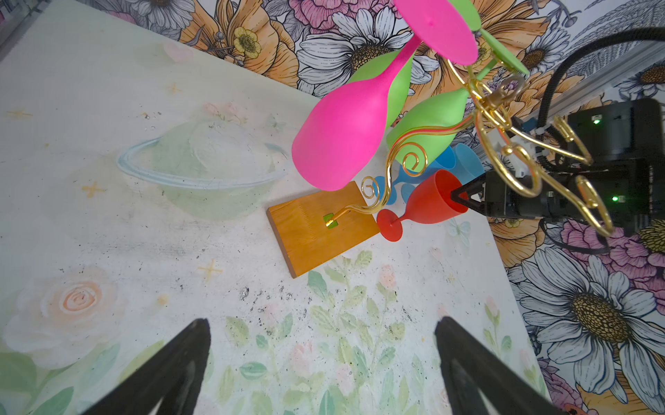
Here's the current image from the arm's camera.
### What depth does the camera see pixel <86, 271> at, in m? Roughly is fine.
From where the picture was taken, pixel <86, 271> is about 0.28 m away.

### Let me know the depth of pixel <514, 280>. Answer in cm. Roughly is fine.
The camera is separated from pixel <514, 280> by 73 cm.

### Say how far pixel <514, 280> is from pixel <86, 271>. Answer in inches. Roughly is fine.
As the crow flies, pixel <514, 280> to pixel <86, 271> is 39 in.

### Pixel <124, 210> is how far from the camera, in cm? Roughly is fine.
Along the camera's viewing axis, pixel <124, 210> is 33 cm out.

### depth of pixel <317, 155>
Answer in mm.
Pixel <317, 155> sits 229 mm from the camera.

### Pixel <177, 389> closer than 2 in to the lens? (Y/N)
N

